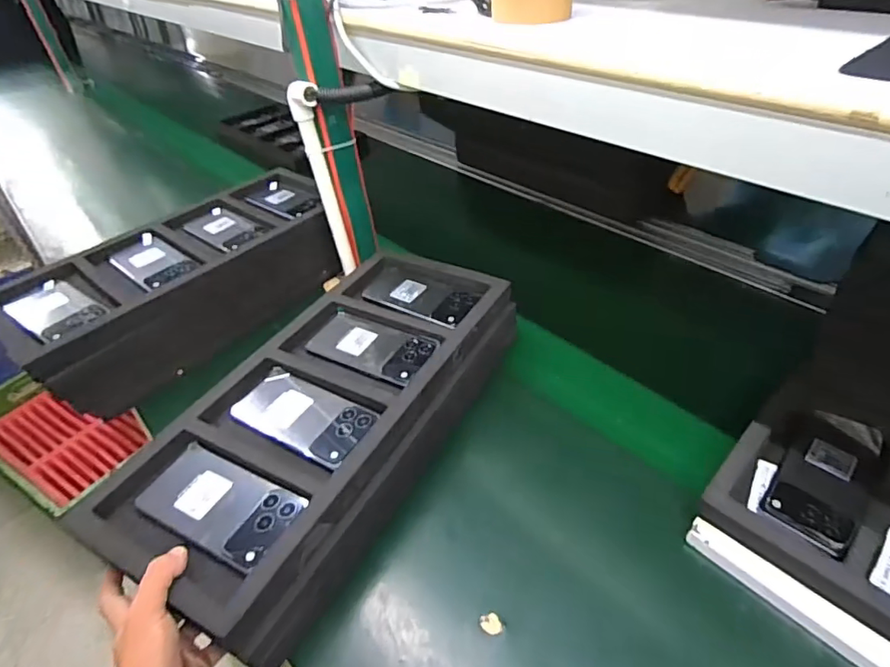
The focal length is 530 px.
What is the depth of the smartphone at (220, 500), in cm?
47.0
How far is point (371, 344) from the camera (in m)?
0.611
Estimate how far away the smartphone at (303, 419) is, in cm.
54.1
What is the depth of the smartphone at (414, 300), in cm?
67.6
